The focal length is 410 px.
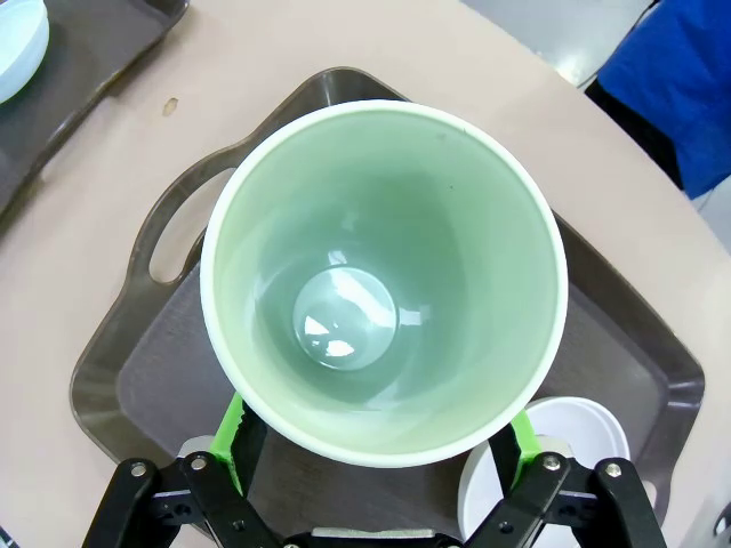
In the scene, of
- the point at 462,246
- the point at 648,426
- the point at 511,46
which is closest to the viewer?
the point at 462,246

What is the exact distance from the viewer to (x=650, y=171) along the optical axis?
30.7 cm

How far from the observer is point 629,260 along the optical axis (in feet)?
0.947

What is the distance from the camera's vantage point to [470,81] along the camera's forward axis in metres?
0.293

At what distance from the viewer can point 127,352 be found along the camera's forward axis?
22.7 centimetres

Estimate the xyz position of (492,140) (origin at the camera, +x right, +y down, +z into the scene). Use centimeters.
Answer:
(2.8, -3.3, 9.1)

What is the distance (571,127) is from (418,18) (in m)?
0.156

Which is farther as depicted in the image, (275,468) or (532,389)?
(275,468)

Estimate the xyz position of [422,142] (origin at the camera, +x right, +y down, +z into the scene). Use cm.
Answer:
(1.3, -3.5, 9.9)

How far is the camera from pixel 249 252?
0.356 feet

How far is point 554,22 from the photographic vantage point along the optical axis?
1.271 m

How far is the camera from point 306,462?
23.2 cm

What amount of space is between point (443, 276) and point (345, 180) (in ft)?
0.160

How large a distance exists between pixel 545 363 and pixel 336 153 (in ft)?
0.239

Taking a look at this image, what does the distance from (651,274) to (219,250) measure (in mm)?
334

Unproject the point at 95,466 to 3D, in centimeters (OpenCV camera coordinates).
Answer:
(-18.3, 12.2, 21.2)

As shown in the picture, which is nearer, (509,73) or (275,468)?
(275,468)

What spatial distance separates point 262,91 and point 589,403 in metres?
0.296

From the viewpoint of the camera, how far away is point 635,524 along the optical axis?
0.066 m

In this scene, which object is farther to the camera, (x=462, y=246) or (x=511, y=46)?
(x=511, y=46)

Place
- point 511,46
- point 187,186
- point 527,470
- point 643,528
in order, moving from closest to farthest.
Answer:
point 643,528 → point 527,470 → point 187,186 → point 511,46

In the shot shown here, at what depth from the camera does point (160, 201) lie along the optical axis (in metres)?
0.211
